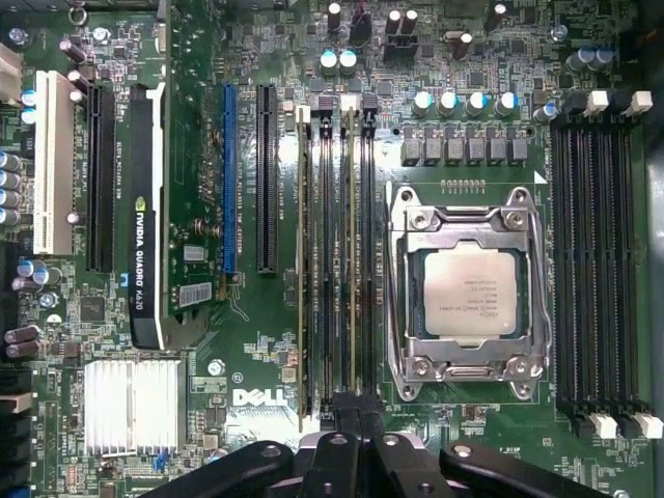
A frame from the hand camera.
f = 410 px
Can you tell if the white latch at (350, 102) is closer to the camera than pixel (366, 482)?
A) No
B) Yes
A)
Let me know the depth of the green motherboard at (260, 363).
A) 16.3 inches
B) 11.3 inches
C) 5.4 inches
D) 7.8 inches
D)
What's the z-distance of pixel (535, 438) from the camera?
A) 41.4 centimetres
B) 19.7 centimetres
B)
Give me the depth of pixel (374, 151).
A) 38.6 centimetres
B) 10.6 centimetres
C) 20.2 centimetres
C)
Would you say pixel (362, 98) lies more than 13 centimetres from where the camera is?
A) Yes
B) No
A)
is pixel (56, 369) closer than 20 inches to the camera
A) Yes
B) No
A)
